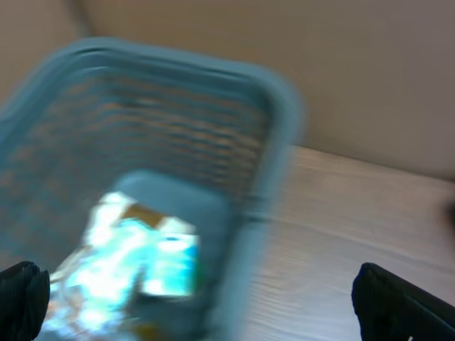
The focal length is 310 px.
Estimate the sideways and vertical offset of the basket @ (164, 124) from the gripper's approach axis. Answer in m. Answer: left 0.037, down 0.064
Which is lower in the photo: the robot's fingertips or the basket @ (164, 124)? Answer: the robot's fingertips
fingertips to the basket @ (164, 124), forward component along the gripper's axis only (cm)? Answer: 36.3
